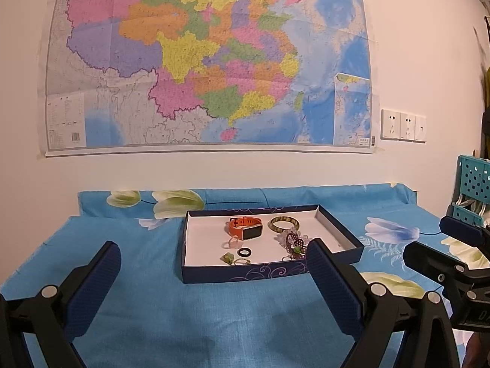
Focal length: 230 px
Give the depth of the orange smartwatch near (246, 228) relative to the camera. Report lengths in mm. Around 409 mm.
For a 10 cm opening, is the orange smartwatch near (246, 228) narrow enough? Yes.
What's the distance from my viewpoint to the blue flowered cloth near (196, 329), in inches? Around 8.8 in.
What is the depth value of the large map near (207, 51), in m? Around 0.474 m.
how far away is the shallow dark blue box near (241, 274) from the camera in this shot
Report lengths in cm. Around 30.4 cm.
